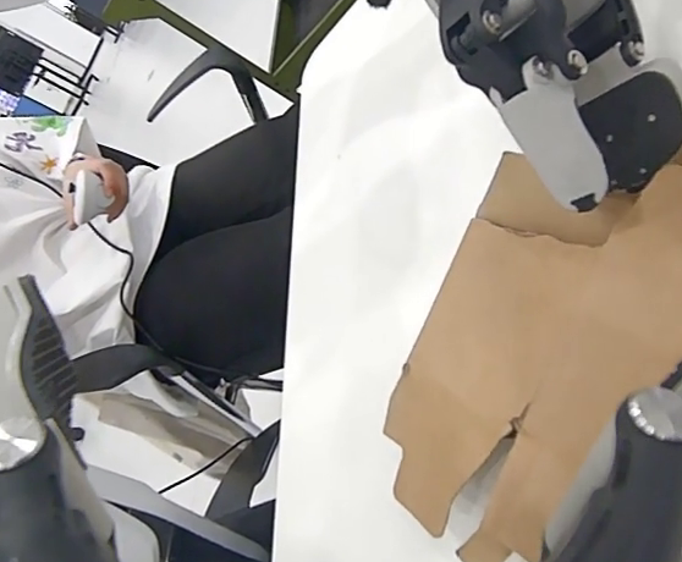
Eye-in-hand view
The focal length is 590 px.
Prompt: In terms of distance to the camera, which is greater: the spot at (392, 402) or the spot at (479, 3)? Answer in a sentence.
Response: That would be the spot at (392, 402).

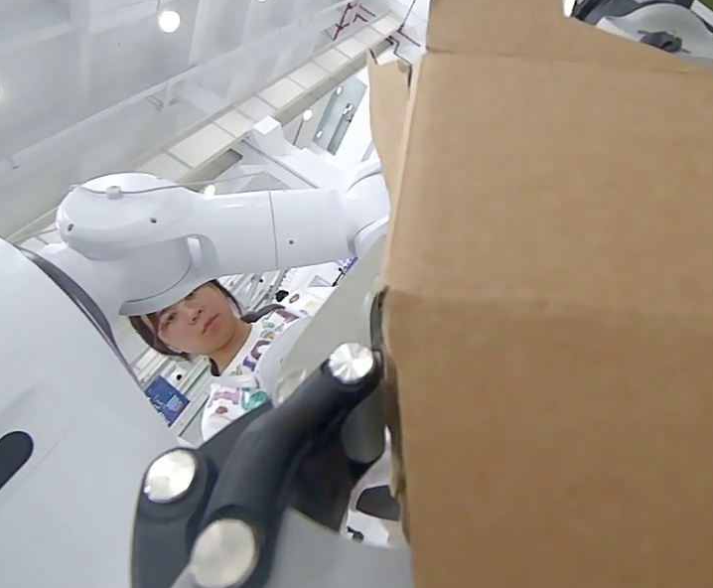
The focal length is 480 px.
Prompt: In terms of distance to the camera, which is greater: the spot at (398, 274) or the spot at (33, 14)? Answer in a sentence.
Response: That would be the spot at (33, 14).

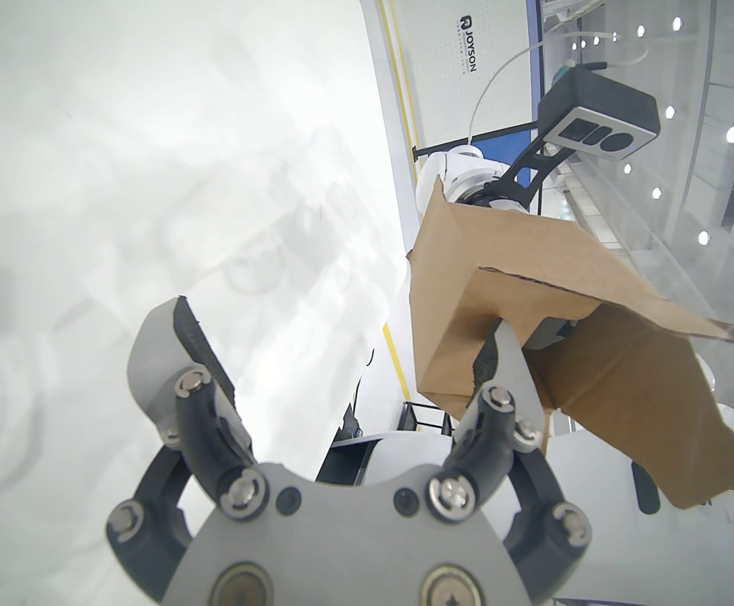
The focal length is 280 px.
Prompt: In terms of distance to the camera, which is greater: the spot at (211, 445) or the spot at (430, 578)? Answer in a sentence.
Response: That would be the spot at (211, 445).

